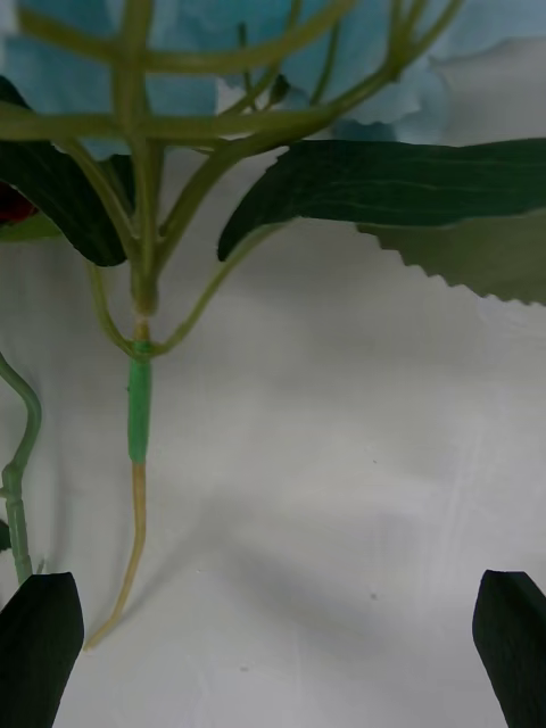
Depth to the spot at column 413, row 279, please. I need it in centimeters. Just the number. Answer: 11.2
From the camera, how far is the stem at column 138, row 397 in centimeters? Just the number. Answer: 14.6
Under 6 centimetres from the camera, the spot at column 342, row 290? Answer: No
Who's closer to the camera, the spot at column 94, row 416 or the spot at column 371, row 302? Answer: spot at column 371, row 302
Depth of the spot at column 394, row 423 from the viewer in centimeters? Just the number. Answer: 12.4
